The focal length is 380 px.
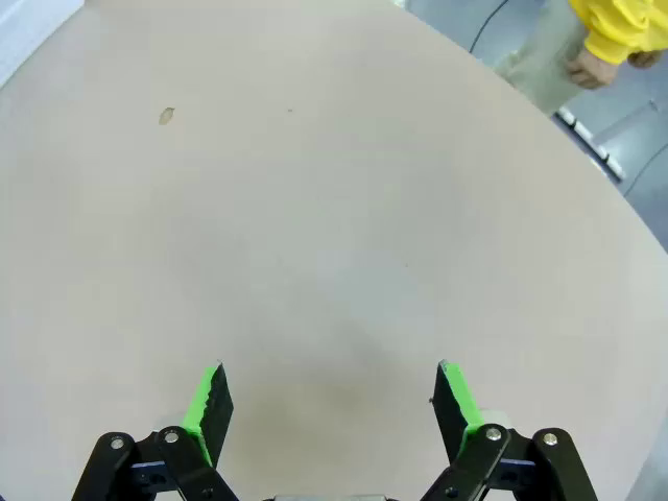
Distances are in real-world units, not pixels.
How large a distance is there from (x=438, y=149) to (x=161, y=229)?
223mm

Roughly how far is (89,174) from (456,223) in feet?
0.951

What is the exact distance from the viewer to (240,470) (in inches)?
9.06

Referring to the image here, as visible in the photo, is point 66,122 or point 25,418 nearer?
point 25,418

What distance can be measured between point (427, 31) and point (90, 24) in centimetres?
33.7

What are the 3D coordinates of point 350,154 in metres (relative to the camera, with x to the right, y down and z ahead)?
(0.011, -0.082, 0.279)

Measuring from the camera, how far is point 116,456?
3.32 inches

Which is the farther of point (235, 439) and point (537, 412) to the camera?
point (537, 412)

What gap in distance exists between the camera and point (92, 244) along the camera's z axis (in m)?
0.238

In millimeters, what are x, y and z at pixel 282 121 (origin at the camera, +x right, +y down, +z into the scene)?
(-41, -109, 275)

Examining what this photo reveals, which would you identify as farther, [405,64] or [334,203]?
[405,64]

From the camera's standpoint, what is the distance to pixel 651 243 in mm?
325

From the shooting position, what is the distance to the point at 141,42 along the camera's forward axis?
269mm

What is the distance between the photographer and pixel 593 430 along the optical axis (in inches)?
10.87

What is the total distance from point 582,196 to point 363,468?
1.033ft

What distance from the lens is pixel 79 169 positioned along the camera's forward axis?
0.802 feet

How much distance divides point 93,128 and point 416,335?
0.302 metres

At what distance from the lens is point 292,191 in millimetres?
268

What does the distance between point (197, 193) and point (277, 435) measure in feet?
0.585

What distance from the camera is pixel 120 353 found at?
23.0 centimetres

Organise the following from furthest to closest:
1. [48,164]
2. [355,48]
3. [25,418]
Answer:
1. [355,48]
2. [48,164]
3. [25,418]

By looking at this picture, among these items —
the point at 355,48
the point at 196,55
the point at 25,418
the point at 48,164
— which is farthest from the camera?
the point at 355,48

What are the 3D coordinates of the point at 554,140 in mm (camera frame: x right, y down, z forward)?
(217, -122, 319)
